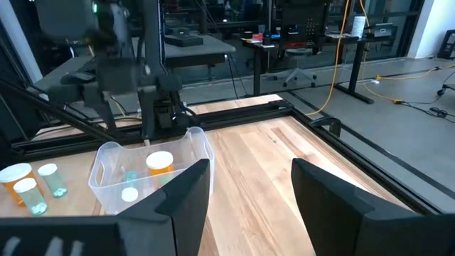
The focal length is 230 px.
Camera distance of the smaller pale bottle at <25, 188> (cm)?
36
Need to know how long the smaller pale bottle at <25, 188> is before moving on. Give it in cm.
6
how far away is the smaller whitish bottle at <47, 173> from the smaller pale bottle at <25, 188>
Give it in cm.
4
